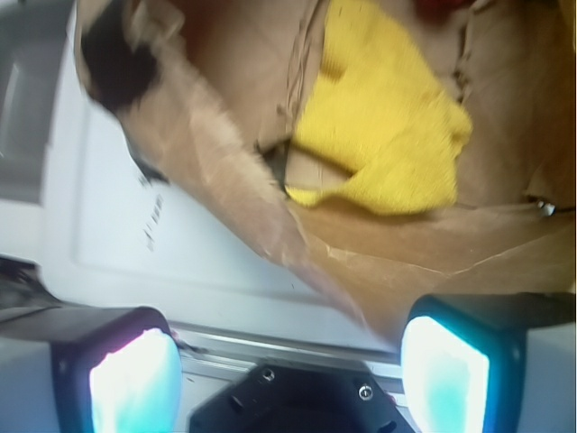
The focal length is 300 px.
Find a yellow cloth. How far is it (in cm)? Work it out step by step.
Location: (389, 136)
Edges: (310, 97), (469, 133)
Size in pixels = √((469 - 310)² + (133 - 97)²) = 163 px
Real size ≈ 9.7 cm
Distance from the camera = focal length · real size / size in pixels = 300 · 9.7 / 163 = 17.9 cm
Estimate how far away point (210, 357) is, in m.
0.20
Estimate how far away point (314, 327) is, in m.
0.20
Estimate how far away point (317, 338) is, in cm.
19.6
